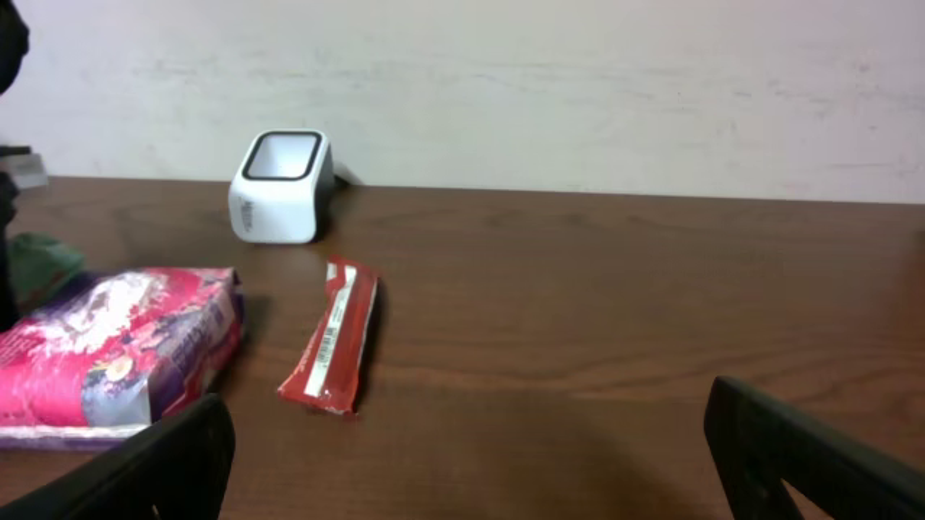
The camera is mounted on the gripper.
> After a horizontal flip of this frame, like a selfie preview, where would the package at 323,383 appear: left or right? Return JSON.
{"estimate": "right"}
> Counting objects from the left edge of the photo, would the green packet at 46,262 be counted before the package? Return JSON.
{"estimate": "yes"}
> If I flick the green packet at 46,262 sideways toward whichever left-or-right border of the image is closest, does it go right or left? Return JSON.
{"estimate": "left"}
